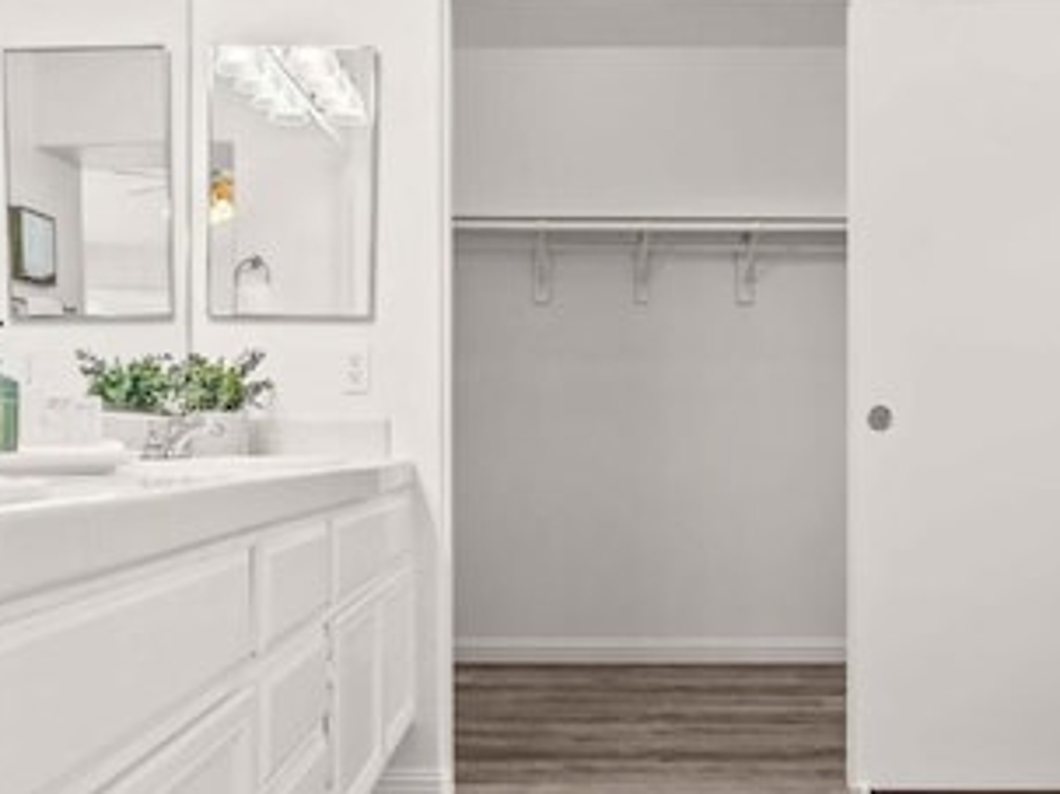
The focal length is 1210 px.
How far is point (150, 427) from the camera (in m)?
2.498
